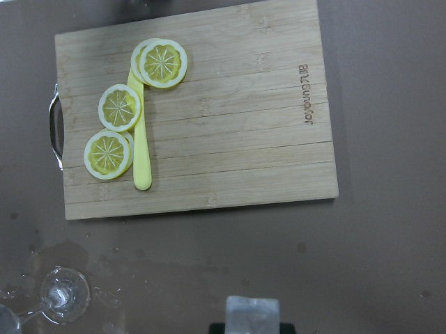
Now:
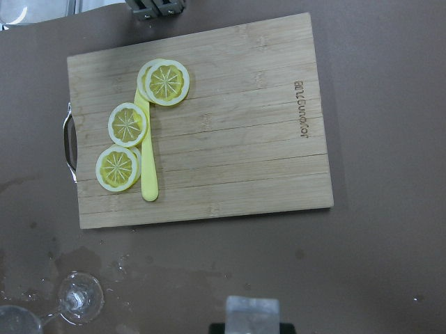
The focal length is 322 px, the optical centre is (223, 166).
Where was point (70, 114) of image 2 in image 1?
[57, 96]
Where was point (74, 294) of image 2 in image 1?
[57, 291]
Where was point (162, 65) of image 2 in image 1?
[158, 45]
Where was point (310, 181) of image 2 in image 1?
[314, 170]
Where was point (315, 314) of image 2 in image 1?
[317, 311]
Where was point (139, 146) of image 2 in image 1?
[131, 131]
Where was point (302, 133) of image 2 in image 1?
[307, 120]
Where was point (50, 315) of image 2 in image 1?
[30, 313]
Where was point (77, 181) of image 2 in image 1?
[63, 168]
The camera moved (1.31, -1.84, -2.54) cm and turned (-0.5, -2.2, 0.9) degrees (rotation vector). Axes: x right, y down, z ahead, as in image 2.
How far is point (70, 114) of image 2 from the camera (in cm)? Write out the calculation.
In image 1: (57, 96)
Lens distortion: small
With the camera's turn undone = (57, 96) rotated by (0.5, 2.2, -0.9) degrees = (71, 97)
Shift in y = 97 - 114 = -17 px
Pixels from centre = 97 - 166 = -69 px
Depth = (focal length · move down - pixels from centre · move ahead) / shift = (322 · (-1.84) - (-69) · (-2.54)) / (-17) = (-592.48 - 175.26) / (-17) = -767.74 / (-17) = 45.2 cm
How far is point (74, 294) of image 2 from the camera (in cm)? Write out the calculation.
In image 1: (57, 291)
Lens distortion: small
With the camera's turn undone = (57, 291) rotated by (0.5, 2.2, -0.9) degrees = (75, 288)
Shift in y = 288 - 294 = -6 px, too small to triangulate
Depth ≈ 44.7 cm
